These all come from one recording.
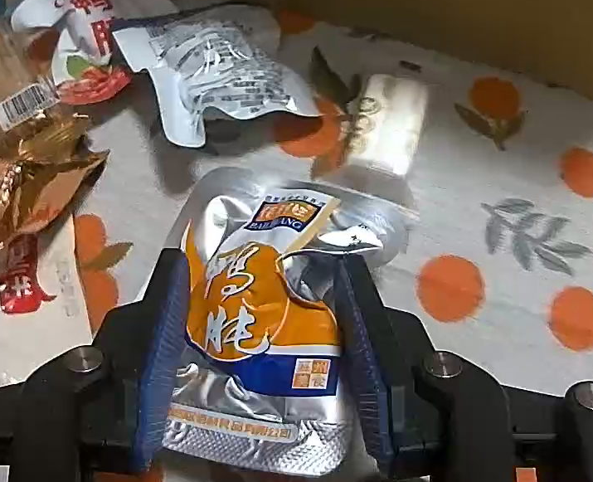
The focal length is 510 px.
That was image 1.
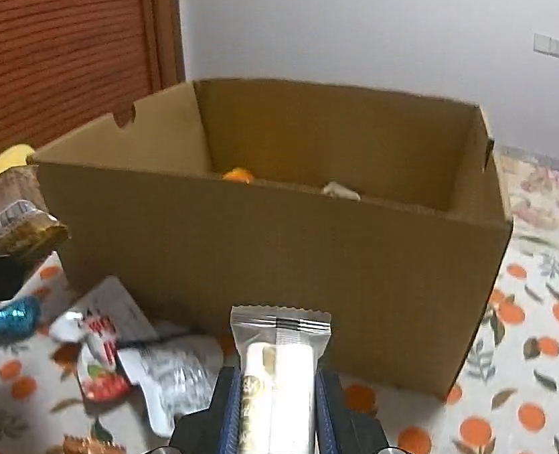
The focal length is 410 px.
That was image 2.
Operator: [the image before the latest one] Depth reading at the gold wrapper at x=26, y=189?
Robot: 0.144 metres
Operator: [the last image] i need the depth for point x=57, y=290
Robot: 0.318 metres
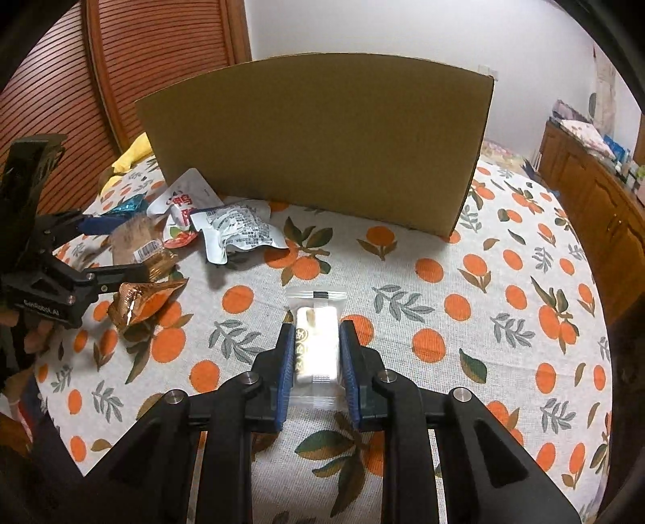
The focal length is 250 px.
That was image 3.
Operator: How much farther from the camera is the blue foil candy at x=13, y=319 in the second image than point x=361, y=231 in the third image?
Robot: 0.079 metres
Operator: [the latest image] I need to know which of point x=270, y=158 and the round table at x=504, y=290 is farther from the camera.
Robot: point x=270, y=158
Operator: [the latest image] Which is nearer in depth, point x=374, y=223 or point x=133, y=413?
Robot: point x=133, y=413
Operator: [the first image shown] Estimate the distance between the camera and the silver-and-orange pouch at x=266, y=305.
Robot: 0.114 metres
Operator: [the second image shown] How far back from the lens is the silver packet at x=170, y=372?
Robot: 0.221 metres
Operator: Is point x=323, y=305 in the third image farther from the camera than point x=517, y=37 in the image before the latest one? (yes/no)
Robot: no
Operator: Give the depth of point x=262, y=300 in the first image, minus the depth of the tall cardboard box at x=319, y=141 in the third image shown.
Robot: -0.035 metres
